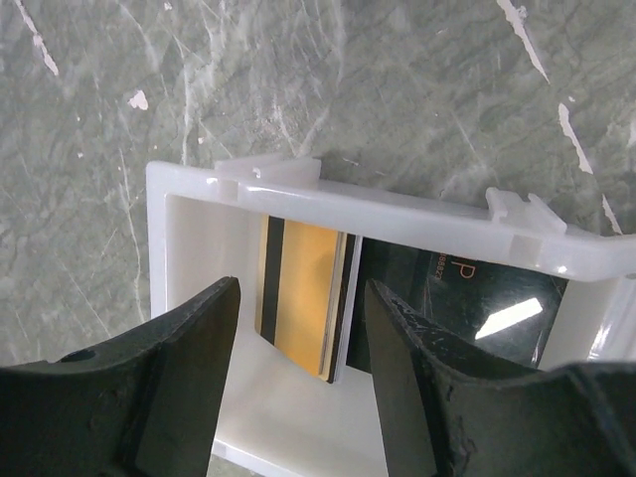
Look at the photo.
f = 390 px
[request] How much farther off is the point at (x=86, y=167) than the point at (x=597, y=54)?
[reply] 10.7 cm.
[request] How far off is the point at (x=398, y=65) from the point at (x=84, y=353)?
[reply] 16.1 cm.
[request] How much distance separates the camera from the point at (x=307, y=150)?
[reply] 19.7 cm.
